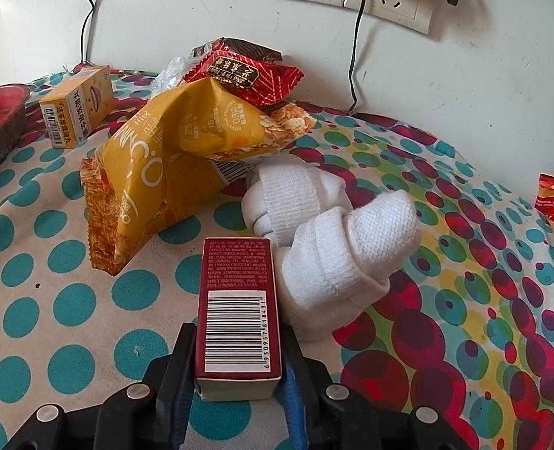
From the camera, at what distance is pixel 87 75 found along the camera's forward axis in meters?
0.215

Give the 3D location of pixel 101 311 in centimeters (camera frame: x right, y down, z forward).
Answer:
(-8.2, 4.0, 12.2)

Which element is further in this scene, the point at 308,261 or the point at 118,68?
the point at 118,68

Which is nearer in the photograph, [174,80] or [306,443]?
[306,443]

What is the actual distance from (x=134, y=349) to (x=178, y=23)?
0.359 meters

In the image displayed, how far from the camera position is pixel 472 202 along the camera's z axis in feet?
0.783

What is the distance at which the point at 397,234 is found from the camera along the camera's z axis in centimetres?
10.2

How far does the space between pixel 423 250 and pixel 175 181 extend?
154 millimetres

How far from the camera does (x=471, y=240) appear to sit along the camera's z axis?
200mm

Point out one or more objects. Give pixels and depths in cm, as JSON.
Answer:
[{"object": "barcode", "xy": [239, 312], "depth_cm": 10.2}, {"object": "crinkly yellow snack bag", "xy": [149, 169], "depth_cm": 11.6}]

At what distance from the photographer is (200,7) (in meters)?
0.279

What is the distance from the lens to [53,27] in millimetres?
328

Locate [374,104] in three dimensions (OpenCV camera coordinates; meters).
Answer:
(0.108, -0.131, 0.301)

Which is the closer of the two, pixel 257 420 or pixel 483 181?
pixel 257 420

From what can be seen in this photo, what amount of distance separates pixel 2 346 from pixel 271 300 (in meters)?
0.135

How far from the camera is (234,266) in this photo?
0.117 meters

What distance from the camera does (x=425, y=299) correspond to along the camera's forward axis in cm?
15.5

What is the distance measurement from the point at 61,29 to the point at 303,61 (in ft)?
1.322
